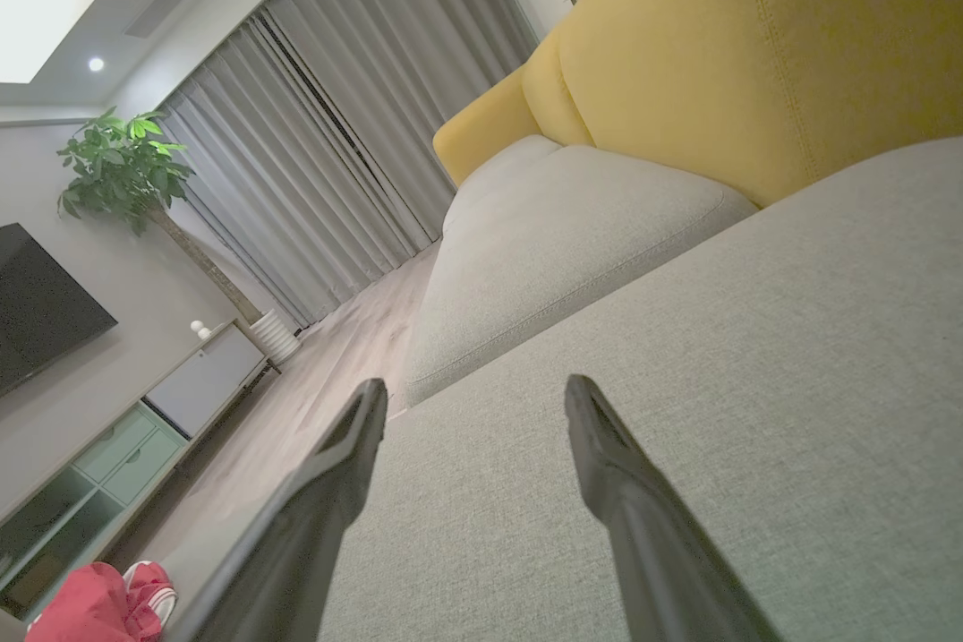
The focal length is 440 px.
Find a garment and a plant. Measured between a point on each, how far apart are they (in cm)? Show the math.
Garment: pixel (106, 606), depth ~ 38.2 cm
Plant: pixel (119, 163), depth ~ 265.1 cm
Difference in the image plane ~ 231.8 cm
Depth difference = 265.1 - 38.2 = 226.9 cm
Distance = sqrt(difference in the image plane**2 + depth difference**2) = sqrt(231.8**2 + 226.9**2) = 324.4 cm
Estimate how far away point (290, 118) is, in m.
3.340
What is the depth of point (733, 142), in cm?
55.9
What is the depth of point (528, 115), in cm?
247.0
